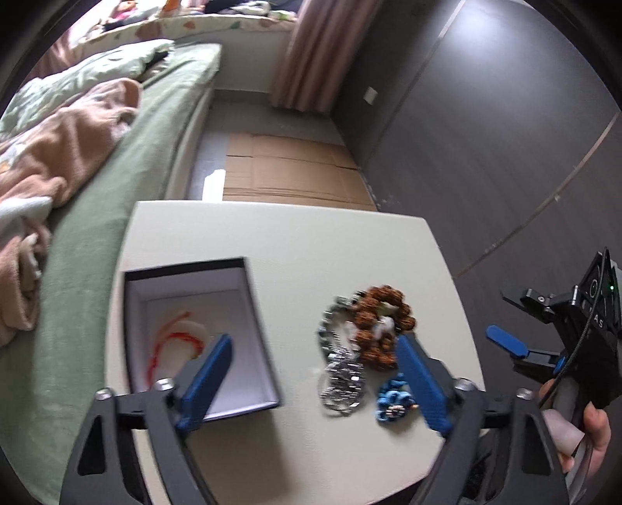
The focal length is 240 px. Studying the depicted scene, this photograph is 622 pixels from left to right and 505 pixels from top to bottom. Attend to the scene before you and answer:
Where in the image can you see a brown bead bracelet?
(383, 326)

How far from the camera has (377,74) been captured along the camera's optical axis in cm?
89.8

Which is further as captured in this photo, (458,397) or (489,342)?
(489,342)

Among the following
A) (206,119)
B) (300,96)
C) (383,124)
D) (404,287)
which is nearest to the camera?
(404,287)

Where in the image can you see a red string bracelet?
(175,342)

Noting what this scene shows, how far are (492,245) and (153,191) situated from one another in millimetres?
791

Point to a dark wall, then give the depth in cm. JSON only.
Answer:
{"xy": [486, 135], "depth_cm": 47.9}

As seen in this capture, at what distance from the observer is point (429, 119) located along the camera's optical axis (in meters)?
0.679

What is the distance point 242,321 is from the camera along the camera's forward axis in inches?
7.99

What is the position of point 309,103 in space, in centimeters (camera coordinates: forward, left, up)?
(126.6, 2.1, 106.3)

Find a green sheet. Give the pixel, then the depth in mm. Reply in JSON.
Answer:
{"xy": [117, 186], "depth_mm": 232}

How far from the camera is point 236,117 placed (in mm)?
1128

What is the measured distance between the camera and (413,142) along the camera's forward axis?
2.550ft

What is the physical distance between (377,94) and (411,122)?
346 millimetres

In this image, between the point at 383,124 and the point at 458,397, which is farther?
the point at 383,124

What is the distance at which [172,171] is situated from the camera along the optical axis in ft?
1.583

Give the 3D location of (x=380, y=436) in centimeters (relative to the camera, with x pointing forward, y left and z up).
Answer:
(18.6, -6.6, -16.3)

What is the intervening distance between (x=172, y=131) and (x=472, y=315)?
91.3cm

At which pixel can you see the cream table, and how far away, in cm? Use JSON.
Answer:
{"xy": [296, 248], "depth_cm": 26.6}

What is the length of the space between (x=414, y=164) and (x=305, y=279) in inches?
30.91

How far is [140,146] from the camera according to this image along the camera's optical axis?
0.923ft

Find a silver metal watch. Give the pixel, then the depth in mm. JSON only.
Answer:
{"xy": [342, 373], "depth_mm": 207}

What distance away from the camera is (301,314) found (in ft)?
0.755
